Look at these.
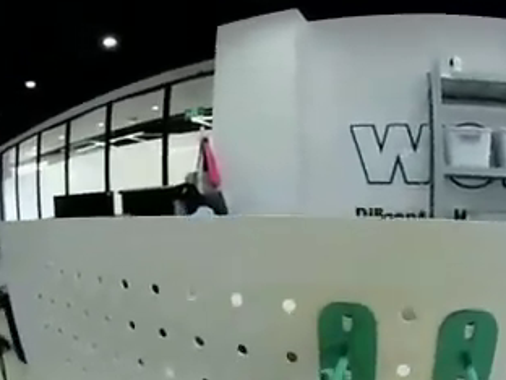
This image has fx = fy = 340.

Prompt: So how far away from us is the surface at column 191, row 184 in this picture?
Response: 2.44 m

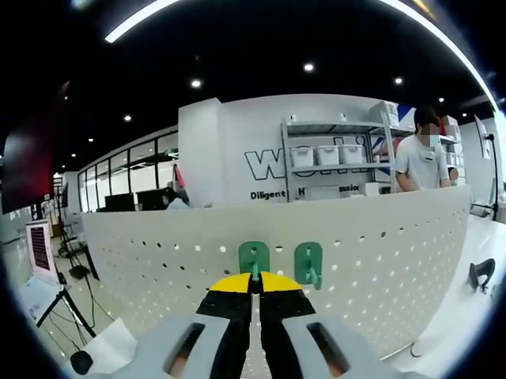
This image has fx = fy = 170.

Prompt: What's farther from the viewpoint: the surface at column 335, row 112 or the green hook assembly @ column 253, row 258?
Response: the surface at column 335, row 112

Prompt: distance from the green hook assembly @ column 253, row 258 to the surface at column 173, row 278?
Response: 0.10 m

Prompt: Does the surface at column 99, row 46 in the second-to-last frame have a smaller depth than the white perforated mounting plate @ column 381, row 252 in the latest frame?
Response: nope

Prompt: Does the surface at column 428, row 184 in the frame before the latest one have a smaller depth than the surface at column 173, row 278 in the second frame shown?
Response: nope

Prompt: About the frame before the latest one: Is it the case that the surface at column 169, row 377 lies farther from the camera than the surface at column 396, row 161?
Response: nope

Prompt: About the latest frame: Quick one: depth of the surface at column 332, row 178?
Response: 2.40 m

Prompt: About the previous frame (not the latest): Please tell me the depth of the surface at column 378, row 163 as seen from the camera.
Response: 2.42 m

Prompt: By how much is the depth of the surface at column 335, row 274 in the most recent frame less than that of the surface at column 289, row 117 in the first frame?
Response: 2.36 m

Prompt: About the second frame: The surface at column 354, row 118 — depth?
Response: 2.25 m

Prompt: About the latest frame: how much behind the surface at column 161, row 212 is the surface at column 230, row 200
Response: 2.52 m

